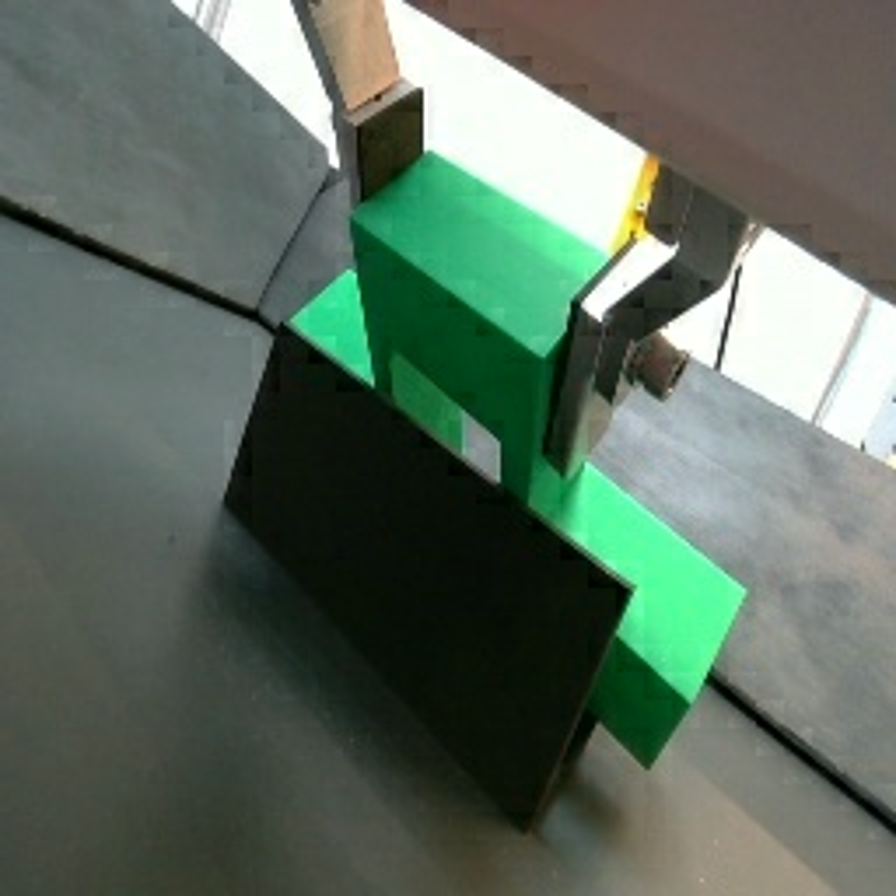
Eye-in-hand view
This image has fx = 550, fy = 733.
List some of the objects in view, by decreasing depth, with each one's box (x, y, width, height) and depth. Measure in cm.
black rectangular panel: [592, 360, 304, 466], 36.5 cm
black rectangular panel: [228, 329, 402, 497], 13.2 cm

